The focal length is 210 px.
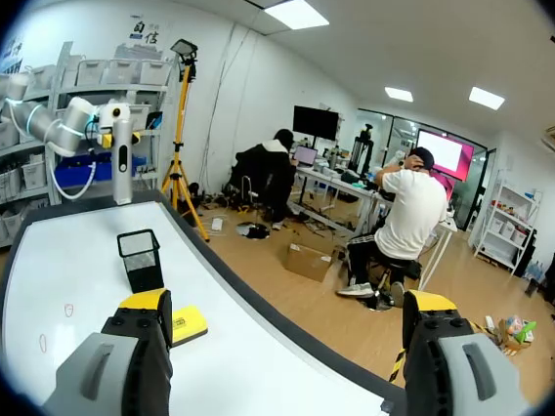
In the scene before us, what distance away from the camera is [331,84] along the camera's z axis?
4.030 meters

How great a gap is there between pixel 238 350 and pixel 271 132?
340.0 cm

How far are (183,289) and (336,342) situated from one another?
1115mm

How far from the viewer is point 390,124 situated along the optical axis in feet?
15.425

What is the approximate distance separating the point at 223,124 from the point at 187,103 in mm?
638

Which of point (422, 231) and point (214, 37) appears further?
point (214, 37)

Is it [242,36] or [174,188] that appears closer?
[174,188]

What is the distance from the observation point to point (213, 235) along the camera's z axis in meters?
1.980

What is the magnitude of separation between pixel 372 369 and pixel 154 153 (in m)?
2.655

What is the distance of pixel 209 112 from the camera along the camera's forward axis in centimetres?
239.7

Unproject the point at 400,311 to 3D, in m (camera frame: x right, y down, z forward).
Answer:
(0.993, 0.855, 1.318)

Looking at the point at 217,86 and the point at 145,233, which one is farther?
the point at 217,86

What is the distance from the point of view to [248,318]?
327mm

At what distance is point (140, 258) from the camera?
0.287 meters

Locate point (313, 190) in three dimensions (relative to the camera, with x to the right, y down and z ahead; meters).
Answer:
(0.659, -0.317, 3.772)

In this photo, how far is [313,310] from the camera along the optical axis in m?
1.310

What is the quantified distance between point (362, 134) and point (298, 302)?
3.730m

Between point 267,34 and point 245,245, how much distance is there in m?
3.099

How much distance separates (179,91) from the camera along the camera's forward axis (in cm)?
193.5

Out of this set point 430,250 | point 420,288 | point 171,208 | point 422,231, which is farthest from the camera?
point 430,250

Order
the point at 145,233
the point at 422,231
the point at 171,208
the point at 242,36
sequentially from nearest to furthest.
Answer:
1. the point at 145,233
2. the point at 171,208
3. the point at 422,231
4. the point at 242,36

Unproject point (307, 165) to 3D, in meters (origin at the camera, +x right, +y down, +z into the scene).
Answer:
(0.333, -0.478, 2.268)

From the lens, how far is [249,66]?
2.497 meters
